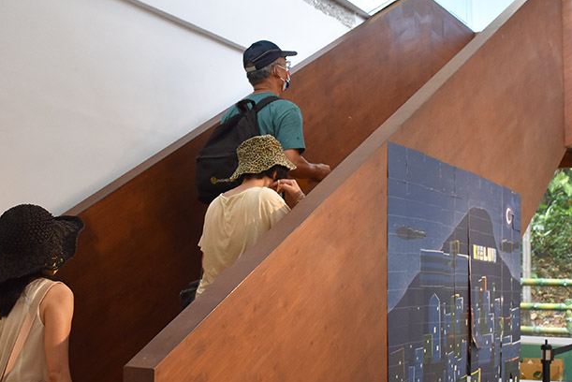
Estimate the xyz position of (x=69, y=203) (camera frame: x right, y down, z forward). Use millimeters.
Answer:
(-967, 57, 3319)

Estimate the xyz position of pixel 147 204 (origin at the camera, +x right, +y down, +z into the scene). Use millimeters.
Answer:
(-586, 58, 3146)

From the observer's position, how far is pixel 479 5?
6.95 meters

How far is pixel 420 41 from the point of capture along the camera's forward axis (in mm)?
5187

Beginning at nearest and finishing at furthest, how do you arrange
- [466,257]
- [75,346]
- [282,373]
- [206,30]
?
[282,373] → [75,346] → [466,257] → [206,30]

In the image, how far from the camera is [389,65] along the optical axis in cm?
480

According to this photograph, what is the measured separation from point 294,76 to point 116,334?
1729mm

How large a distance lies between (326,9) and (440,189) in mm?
2820

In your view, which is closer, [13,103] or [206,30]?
[13,103]

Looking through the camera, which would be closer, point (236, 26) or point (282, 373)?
point (282, 373)

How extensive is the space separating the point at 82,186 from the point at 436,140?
1589 mm

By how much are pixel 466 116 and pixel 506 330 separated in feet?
4.17

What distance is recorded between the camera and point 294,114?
285 centimetres

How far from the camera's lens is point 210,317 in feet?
5.87

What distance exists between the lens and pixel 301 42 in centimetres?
531

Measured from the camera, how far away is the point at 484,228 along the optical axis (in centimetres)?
370

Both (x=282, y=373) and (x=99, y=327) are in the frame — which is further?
(x=99, y=327)

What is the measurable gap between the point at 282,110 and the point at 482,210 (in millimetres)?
1358

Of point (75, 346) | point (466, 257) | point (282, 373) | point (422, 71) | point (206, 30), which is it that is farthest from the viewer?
point (422, 71)

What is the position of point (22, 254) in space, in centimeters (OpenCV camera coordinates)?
(-73, 18, 206)

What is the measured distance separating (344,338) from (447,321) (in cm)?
97

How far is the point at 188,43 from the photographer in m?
4.18

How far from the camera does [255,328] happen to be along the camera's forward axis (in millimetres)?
1961
